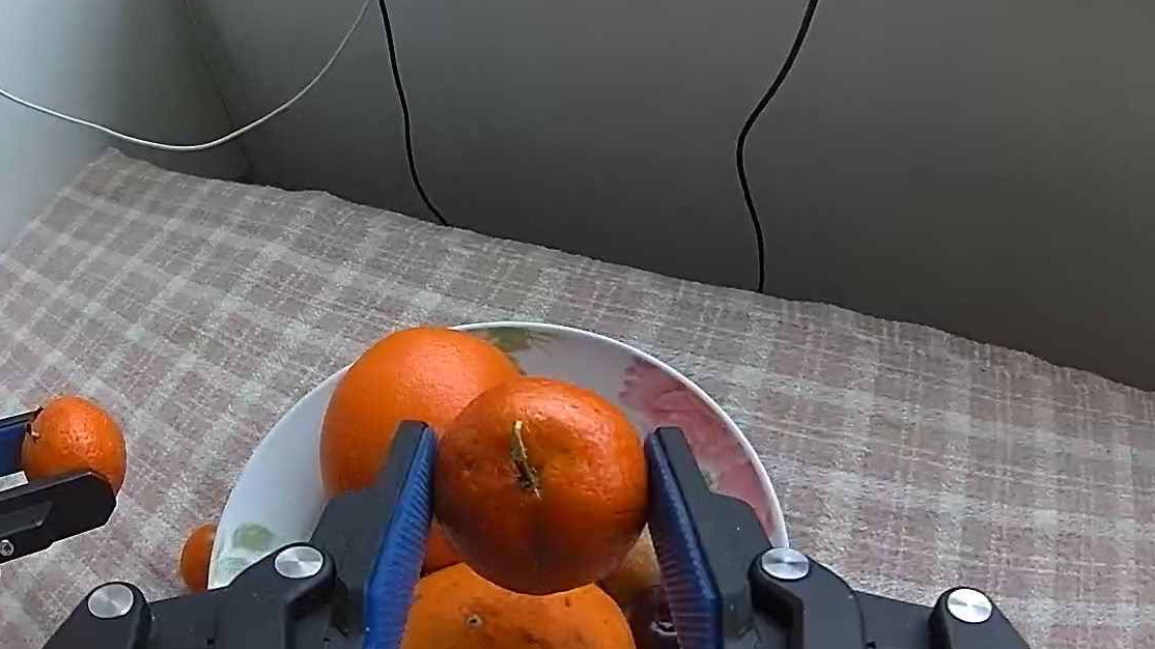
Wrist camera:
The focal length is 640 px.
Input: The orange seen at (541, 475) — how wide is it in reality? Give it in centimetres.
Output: Just about 3.7 centimetres.
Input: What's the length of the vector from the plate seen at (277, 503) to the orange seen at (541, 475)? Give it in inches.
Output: About 5.5 inches apart.
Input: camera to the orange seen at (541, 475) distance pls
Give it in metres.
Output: It's roughly 0.101 metres from the lens.
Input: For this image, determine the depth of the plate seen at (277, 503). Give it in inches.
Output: Around 7.8 inches.
